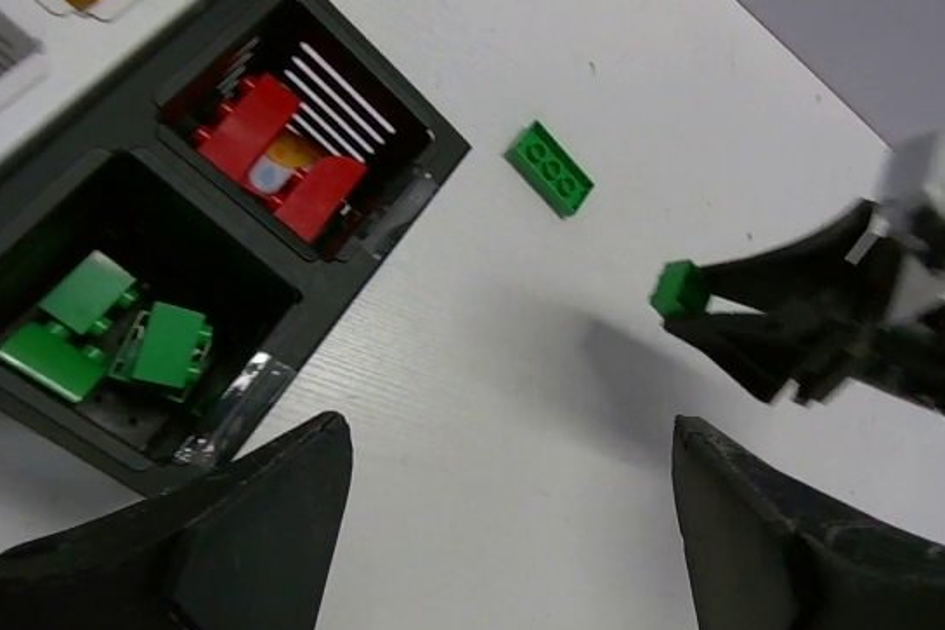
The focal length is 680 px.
### Sliding the small green lego at (x=97, y=287) straight sideways out of the frame, which way is the shorter trip, left or right?
Left.

### The small green lego at (x=97, y=287) would end up on which side, left or right, if the picture were turned through 360°?
Left.

### Scanning the photo from its left edge to its right, does the centre come before or after the black container at (x=117, y=181)?
After.

